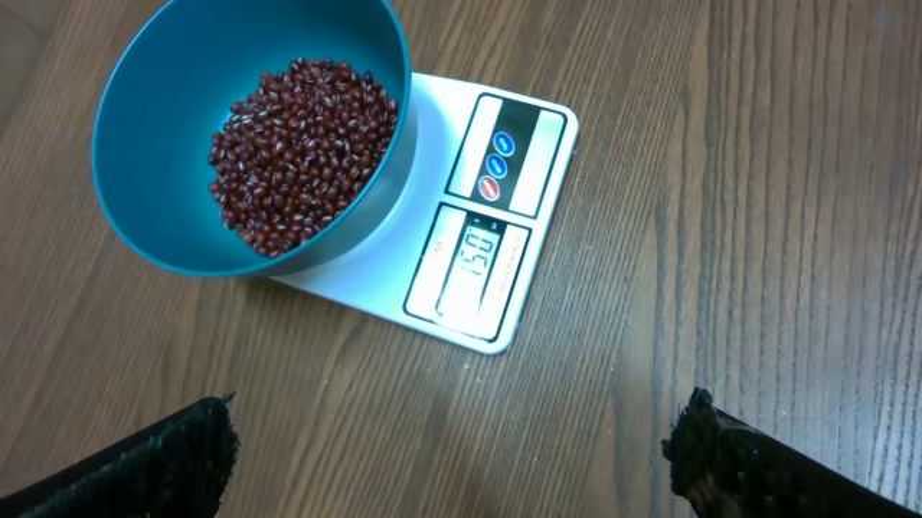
how do i move the hand so it points straight at the bowl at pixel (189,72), left/right and up/down Left by 6.2 in and up by 2.0 in.
how do i move the hand so it points straight at the beans, left/right and up/down Left by 3.4 in and up by 0.7 in.
how do i move the hand so it points straight at the scale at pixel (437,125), left/right and up/down Left by 0.6 in and up by 0.8 in.
How far ahead of your fingertips is the beans, counting only the way the gripper faces? Roughly 7.3 in.
